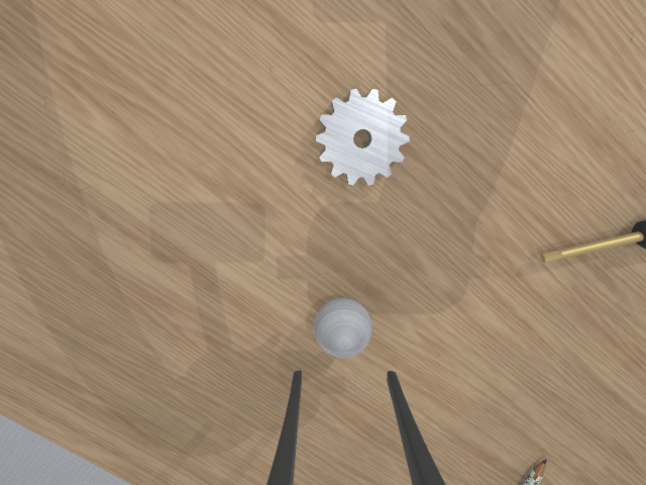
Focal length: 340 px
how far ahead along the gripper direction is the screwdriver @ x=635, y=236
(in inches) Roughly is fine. 2in
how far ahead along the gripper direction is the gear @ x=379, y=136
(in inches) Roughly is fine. 2in
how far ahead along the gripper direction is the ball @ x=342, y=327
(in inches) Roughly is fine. 1in
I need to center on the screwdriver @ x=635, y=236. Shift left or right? right
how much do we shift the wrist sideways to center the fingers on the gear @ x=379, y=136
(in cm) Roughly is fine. 2cm right
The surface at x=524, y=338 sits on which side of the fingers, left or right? right
